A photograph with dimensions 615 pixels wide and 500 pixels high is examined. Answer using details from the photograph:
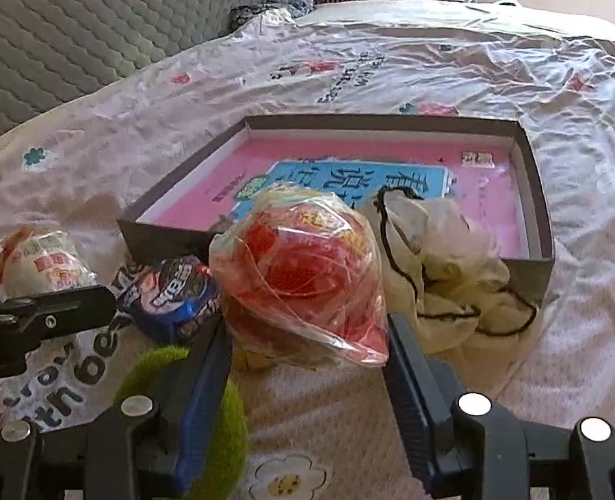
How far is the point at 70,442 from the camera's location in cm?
6.6

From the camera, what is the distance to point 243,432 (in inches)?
6.20

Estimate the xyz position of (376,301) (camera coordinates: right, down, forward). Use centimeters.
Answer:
(1.8, 1.3, 10.7)

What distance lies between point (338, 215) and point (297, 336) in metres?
0.035

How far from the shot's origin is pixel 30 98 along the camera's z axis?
2.247 feet

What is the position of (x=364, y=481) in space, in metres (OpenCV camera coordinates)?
(0.024, 0.099, 0.159)

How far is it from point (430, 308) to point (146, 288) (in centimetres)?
16.7

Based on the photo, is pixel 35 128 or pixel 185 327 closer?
pixel 185 327

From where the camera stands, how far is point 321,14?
53.28 inches

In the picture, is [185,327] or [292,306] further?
[185,327]

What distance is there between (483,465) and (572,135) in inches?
18.22

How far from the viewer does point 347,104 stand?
20.96 inches

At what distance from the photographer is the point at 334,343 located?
98 millimetres

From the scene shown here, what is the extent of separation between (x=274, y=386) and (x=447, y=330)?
0.300ft

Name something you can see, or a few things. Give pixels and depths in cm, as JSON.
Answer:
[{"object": "seemingly similar rounded pack", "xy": [304, 278], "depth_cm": 10.0}]

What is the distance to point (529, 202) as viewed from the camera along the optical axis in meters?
0.285

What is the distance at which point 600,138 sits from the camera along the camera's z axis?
38.8 centimetres
